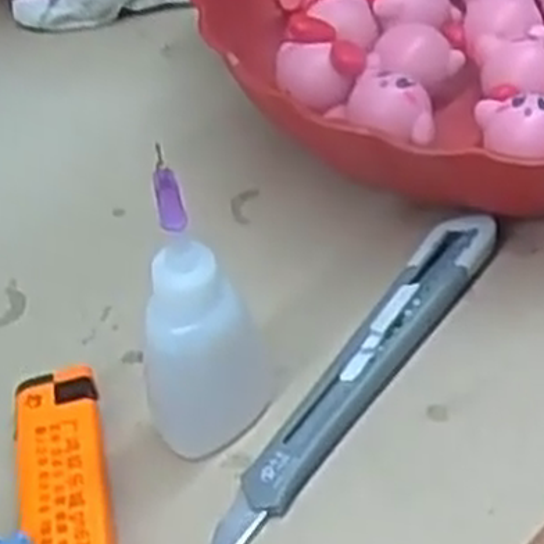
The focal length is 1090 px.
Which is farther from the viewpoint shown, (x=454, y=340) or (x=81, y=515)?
(x=454, y=340)

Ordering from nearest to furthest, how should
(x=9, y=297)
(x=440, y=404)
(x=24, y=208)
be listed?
(x=440, y=404) < (x=9, y=297) < (x=24, y=208)

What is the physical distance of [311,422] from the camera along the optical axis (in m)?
0.301

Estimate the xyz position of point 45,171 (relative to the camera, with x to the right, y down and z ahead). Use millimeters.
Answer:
(-86, -38, 415)

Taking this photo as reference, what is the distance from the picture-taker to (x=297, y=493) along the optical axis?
0.291 m

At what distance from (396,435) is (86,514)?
8.5cm

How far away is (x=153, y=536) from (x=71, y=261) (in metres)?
0.114

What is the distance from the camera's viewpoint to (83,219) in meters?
0.386

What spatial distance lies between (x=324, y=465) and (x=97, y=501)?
0.197 ft

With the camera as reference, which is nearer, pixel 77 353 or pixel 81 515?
pixel 81 515

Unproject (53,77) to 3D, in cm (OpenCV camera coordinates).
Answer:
(-9.1, -8.1, 45.1)

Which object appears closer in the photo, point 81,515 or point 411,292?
point 81,515

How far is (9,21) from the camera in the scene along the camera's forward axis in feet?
1.558

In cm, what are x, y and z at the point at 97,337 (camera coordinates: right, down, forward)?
(-5.4, 2.0, 34.0)

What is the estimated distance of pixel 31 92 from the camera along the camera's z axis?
0.445 meters

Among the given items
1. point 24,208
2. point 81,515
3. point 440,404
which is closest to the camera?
point 81,515

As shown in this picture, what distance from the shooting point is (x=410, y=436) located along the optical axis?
303 millimetres

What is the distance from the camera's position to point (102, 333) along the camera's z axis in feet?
1.123

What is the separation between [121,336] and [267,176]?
8.0 centimetres

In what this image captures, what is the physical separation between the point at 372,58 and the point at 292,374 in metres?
0.128

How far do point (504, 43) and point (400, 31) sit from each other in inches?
1.55

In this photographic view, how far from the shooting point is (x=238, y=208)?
37.8 cm

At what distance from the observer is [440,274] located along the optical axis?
33.0 centimetres
